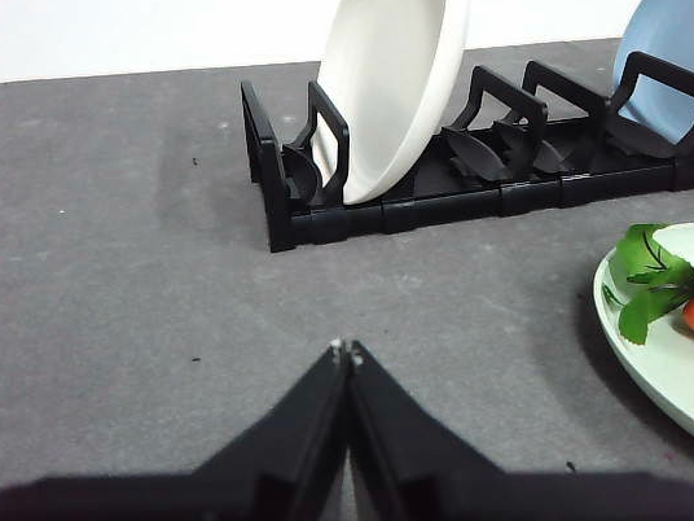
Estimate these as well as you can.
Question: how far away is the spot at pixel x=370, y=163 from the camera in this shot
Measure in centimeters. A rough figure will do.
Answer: 41 cm.

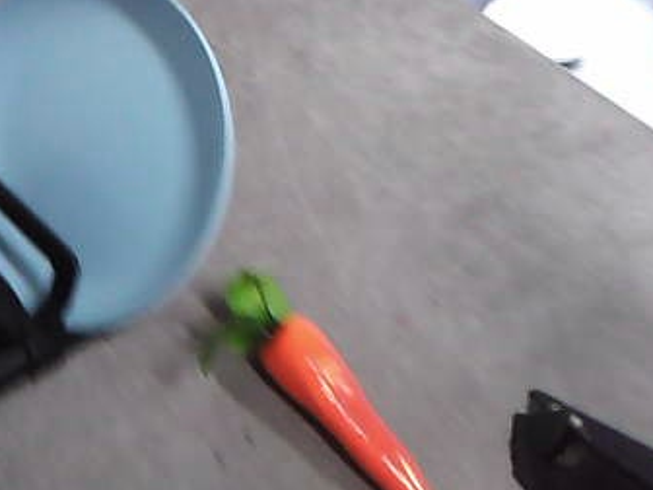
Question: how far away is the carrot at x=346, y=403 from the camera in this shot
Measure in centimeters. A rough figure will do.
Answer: 51 cm.

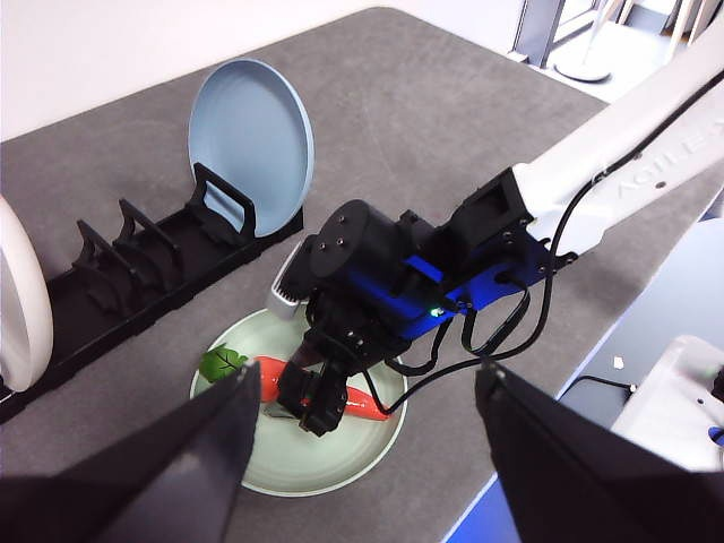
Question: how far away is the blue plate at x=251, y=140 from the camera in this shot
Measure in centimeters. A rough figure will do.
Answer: 61 cm.

